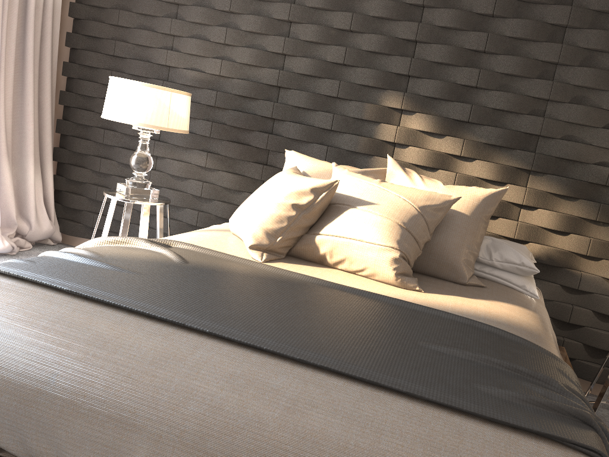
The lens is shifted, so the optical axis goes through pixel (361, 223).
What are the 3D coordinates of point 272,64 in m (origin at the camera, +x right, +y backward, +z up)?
(-0.56, -3.28, 0.99)

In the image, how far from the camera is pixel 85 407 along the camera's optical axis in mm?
1164

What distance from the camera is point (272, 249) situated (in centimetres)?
215

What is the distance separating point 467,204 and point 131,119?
179 cm

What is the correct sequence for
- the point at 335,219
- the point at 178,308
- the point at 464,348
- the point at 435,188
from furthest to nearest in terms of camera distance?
the point at 435,188
the point at 335,219
the point at 464,348
the point at 178,308

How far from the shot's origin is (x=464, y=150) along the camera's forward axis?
3018 millimetres

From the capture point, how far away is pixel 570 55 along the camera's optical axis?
2.84m

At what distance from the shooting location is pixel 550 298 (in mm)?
2992

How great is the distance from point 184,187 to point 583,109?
252 cm

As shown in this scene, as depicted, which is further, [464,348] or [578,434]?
[464,348]

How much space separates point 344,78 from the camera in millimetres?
3189

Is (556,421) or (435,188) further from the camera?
(435,188)

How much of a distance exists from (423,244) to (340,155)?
3.82ft

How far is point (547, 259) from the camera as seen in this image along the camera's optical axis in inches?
117

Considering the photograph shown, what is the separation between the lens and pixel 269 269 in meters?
1.91

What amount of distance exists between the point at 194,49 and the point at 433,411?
115 inches

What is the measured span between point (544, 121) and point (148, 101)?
2.14 meters

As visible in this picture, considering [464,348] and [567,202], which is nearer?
[464,348]

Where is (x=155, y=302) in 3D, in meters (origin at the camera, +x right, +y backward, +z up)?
(-0.57, -1.45, -0.22)

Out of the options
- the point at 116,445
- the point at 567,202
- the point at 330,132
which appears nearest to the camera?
the point at 116,445

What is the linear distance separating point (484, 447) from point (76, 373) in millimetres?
938

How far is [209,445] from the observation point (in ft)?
3.61

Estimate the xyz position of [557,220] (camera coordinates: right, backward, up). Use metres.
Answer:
(1.09, -2.93, 0.02)
